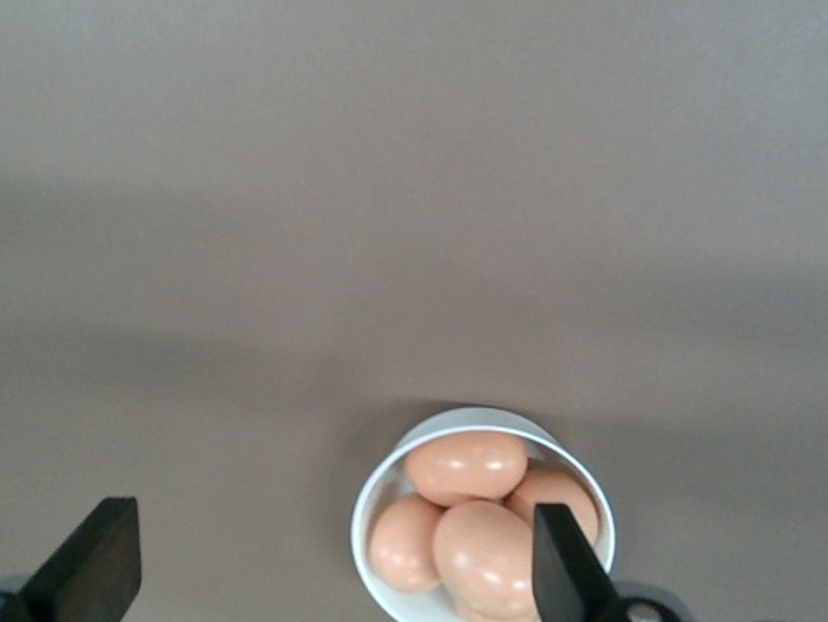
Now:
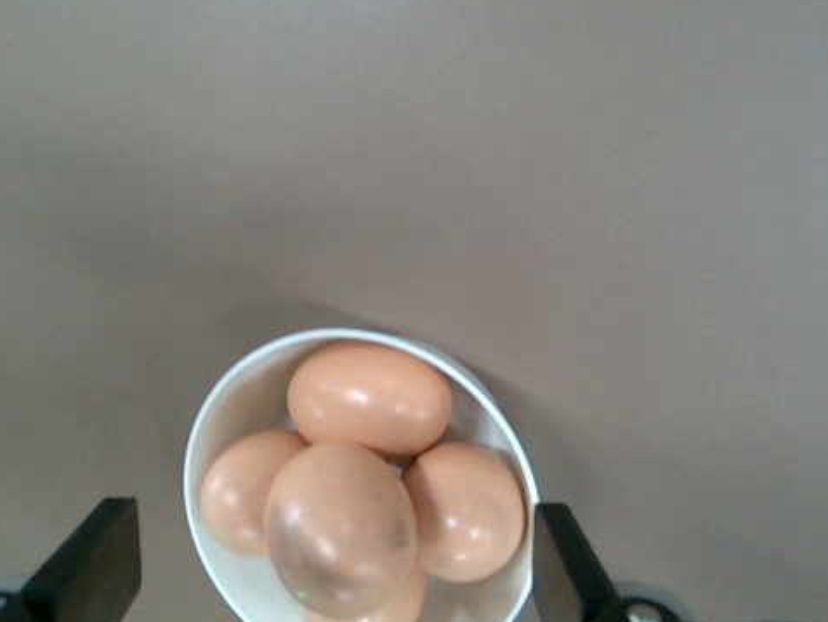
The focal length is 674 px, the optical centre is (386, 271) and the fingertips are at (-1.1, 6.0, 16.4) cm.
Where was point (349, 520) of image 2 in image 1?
[505, 557]
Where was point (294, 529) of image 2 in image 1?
[467, 572]
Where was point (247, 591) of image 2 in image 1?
[420, 615]
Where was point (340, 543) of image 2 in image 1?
[501, 573]
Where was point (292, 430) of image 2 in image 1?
[413, 493]
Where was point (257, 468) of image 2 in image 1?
[407, 533]
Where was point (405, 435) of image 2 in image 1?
[500, 480]
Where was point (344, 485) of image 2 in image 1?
[497, 537]
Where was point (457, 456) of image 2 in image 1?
[540, 483]
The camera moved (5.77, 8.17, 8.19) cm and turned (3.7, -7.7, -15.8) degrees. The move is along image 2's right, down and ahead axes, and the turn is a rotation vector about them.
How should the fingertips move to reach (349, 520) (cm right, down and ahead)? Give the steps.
In image 1: (505, 557)
Lens distortion: small
Corrected for the turn = (505, 557) rotated by (-3.7, 7.7, 15.8) degrees = (511, 654)
Parallax in x = 511 − 349 = 162 px
Pixels from centre = 511 − 386 = 125 px
Depth = (focal length × move right − pixels from centre × move ahead) ÷ parallax = (674 × 5.77 − 125 × 8.19) ÷ 162 = (3888.98 − 1023.75) ÷ 162 = 2865.23 ÷ 162 = 17.7 cm
Right of the camera = (x − centre x) × depth ÷ focal length = (349 − 386) × 17.7 ÷ 674 = -1.0 cm
Down from the camera = (y − centre y) × depth ÷ focal length = (520 − 271) × 17.7 ÷ 674 = 6.5 cm
Offset = (right, down, depth) − fingertips = (-1.0, 6.5, 17.7) − (-1.1, 6.0, 16.4) = (0.1, 0.5, 1.3) cm
Between the fingers? maybe
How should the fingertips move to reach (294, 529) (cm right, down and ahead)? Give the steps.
In image 1: (467, 572)
Lens distortion: small
Corrected for the turn = (467, 572) rotated by (-3.7, 7.7, 15.8) degrees = (467, 655)
Parallax in x = 467 − 294 = 173 px
Pixels from centre = 467 − 386 = 81 px
Depth = (focal length × move right − pixels from centre × move ahead) ÷ parallax = (674 × 5.77 − 81 × 8.19) ÷ 173 = (3888.98 − 663.39) ÷ 173 = 3225.59 ÷ 173 = 18.6 cm
Right of the camera = (x − centre x) × depth ÷ focal length = (294 − 386) × 18.6 ÷ 674 = -2.5 cm
Down from the camera = (y − centre y) × depth ÷ focal length = (529 − 271) × 18.6 ÷ 674 = 7.1 cm
Offset = (right, down, depth) − fingertips = (-2.5, 7.1, 18.6) − (-1.1, 6.0, 16.4) = (-1.4, 1.1, 2.2) cm
Between the fingers? no
